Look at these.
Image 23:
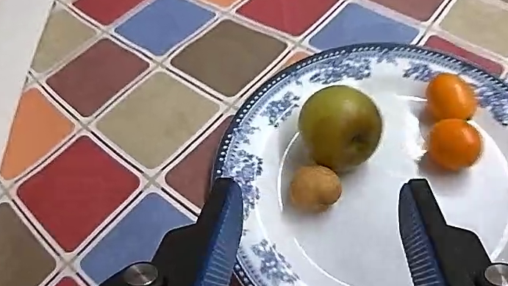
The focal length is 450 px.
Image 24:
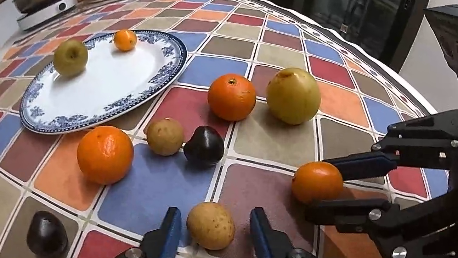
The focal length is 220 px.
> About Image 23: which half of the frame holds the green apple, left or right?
right
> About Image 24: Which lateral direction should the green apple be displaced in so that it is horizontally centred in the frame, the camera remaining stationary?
right
